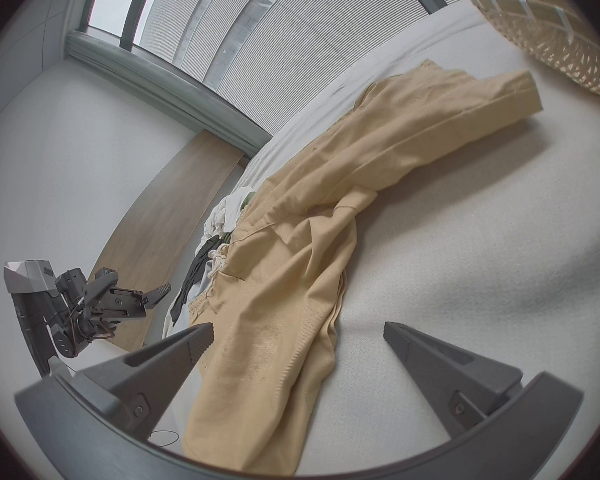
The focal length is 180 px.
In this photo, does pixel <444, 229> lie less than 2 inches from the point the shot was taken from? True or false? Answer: false
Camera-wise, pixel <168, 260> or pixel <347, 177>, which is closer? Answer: pixel <347, 177>
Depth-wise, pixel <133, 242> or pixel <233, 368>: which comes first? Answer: pixel <233, 368>
